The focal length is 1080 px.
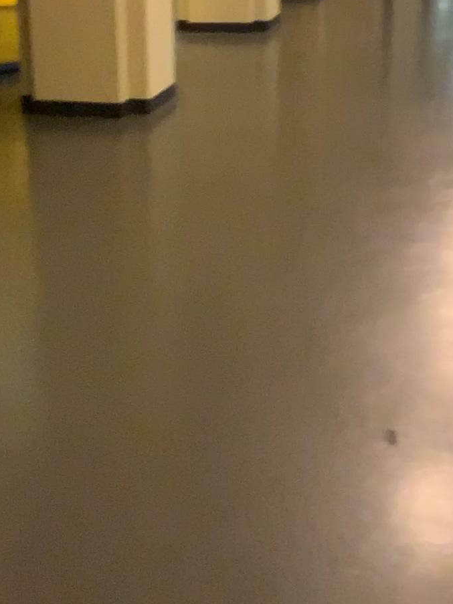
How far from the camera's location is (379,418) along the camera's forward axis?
288cm

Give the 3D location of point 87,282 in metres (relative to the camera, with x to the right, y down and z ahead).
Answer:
(-0.48, -0.07, 3.76)

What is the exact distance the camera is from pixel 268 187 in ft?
15.5

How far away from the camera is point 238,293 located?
12.0 ft

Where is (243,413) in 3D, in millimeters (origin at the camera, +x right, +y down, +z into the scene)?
(43, 288, 2898)

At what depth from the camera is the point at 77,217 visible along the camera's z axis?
4.39 m

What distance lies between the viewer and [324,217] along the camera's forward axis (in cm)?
435

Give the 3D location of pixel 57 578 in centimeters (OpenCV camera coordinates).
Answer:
(-34, 56, 226)

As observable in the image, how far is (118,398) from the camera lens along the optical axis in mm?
2969

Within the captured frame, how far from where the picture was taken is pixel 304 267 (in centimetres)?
387

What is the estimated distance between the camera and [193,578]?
2.27m

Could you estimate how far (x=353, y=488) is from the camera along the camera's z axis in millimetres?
2577
